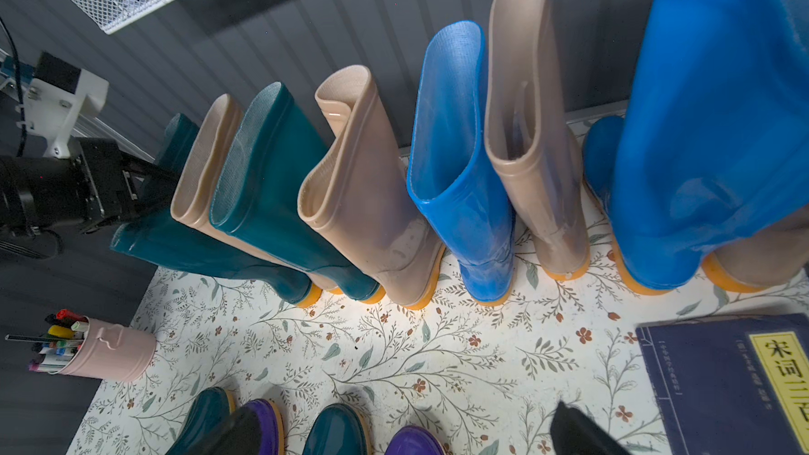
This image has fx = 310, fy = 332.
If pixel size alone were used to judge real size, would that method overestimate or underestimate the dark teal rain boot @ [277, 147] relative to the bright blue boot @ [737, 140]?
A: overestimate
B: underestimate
B

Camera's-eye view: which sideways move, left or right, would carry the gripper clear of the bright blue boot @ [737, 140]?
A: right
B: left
B

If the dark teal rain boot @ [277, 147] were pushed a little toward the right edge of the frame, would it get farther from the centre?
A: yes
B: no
B

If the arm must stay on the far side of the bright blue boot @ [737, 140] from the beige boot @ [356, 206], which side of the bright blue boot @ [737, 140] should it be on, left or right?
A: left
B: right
B

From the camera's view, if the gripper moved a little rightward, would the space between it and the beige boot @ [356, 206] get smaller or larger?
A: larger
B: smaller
A

